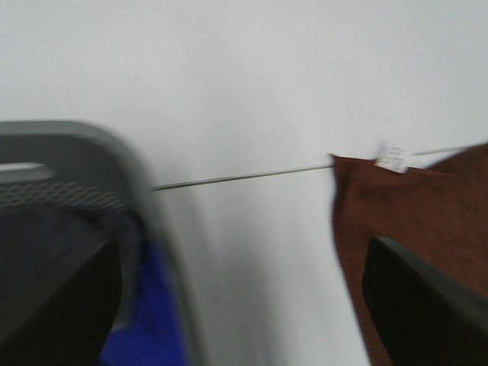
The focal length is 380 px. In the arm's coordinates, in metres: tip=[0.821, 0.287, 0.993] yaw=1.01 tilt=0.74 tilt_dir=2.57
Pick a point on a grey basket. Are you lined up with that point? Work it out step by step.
Grey basket: pixel (70, 163)
Spot straight below the gripper: (230, 299)
Offset right in the image ≈ -0.103 m
Offset up in the image ≈ 0.072 m
Image right, in the arm's axes = (cos(yaw), sin(yaw)) = (cos(1.01), sin(1.01)) = (0.532, 0.847)
Image up, in the arm's axes = (-sin(yaw), cos(yaw)) = (-0.847, 0.532)
Move = offset right × image right + offset up × image up = -0.103 × (0.532, 0.847) + 0.072 × (-0.847, 0.532) = (-0.116, -0.049) m
Goal = tip + move = (0.821, 0.287) + (-0.116, -0.049) = (0.705, 0.238) m
Length of the move = √((-0.116)² + (-0.049)²) = 0.126 m
Lined up (within 0.02 m)? 0.126 ≥ 0.02, so no
